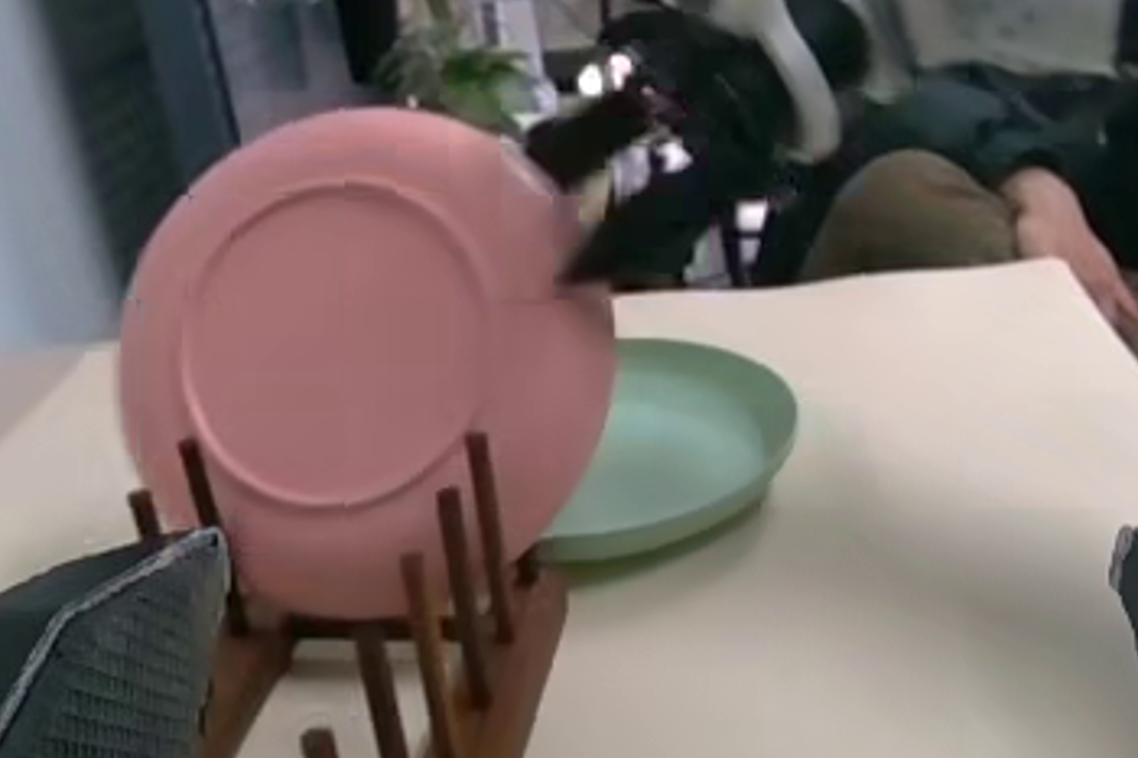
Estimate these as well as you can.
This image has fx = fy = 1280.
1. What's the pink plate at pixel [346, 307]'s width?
The pink plate at pixel [346, 307]: about 171 mm.
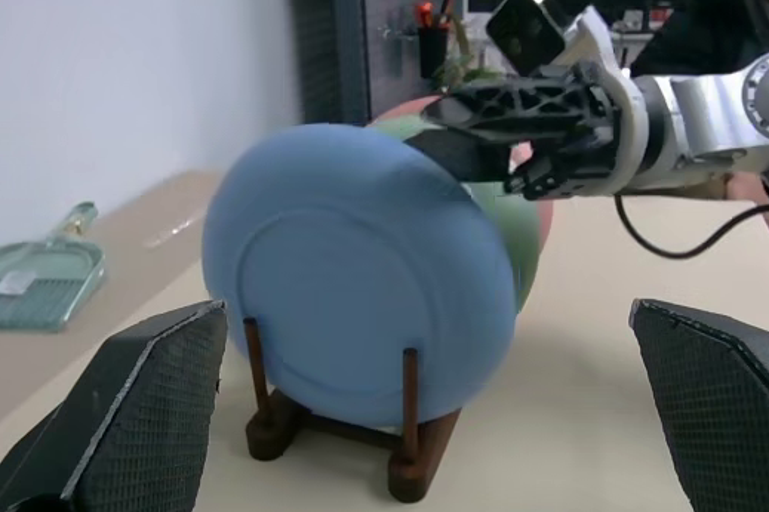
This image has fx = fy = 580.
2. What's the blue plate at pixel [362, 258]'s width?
The blue plate at pixel [362, 258]: about 170 mm.
